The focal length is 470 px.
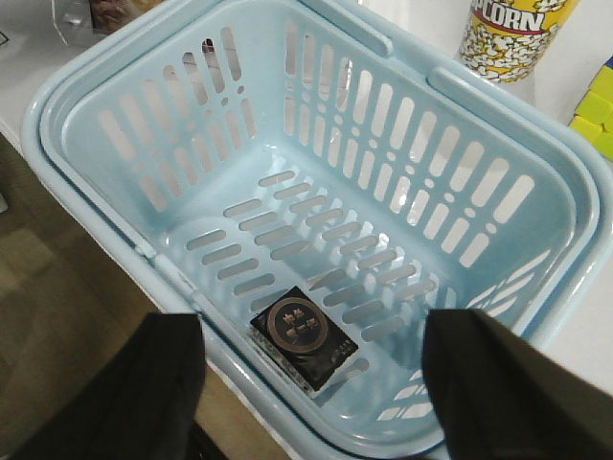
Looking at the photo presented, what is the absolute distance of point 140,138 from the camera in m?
0.367

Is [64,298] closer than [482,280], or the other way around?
[482,280]

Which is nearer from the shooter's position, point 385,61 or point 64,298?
point 385,61

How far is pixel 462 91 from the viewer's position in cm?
29.7

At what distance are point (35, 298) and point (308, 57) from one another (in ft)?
4.037

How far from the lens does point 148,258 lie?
0.819 feet

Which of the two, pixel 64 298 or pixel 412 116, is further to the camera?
pixel 64 298

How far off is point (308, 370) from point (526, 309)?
0.177 m

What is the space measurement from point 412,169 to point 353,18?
0.398 feet

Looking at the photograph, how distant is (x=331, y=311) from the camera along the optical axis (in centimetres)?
41.0

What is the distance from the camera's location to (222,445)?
108.5 centimetres

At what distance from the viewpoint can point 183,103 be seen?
1.248 feet

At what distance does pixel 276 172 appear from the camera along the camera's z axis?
0.479 metres

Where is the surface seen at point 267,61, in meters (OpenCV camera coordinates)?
(-0.031, -0.134, 0.405)

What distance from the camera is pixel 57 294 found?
4.292ft

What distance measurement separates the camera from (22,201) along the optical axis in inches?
57.05

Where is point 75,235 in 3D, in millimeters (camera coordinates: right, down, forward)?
(-670, 48, 1395)

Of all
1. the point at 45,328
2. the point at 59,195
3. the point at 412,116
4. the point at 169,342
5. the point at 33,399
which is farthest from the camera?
the point at 45,328

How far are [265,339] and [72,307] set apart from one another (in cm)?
111.3

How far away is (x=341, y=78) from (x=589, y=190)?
0.190m

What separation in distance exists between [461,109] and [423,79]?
3.3cm

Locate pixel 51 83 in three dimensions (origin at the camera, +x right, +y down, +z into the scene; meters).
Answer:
(-0.159, -0.085, 0.300)

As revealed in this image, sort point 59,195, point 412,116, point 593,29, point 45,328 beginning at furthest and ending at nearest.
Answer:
point 45,328, point 593,29, point 412,116, point 59,195
